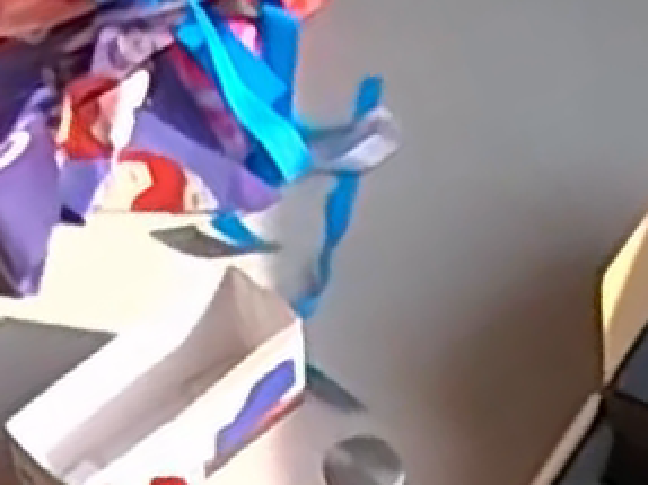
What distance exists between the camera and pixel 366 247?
4.395 ft

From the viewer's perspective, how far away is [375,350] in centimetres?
126.7

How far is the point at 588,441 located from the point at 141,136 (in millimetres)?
484

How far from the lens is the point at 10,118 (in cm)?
138.2

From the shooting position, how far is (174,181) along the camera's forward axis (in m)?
1.383

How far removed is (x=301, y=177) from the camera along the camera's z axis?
1382mm

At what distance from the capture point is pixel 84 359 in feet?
3.851

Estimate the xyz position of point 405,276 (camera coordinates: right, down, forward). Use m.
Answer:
(0.065, 0.027, 1.316)

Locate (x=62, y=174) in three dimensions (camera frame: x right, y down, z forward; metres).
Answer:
(-0.217, -0.056, 1.367)

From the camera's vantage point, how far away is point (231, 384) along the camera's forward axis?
1152mm

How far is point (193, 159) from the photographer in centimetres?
138.5

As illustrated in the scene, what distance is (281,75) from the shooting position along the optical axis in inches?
55.54

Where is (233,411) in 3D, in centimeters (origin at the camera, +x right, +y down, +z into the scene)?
(-6.4, 12.0, 116.5)
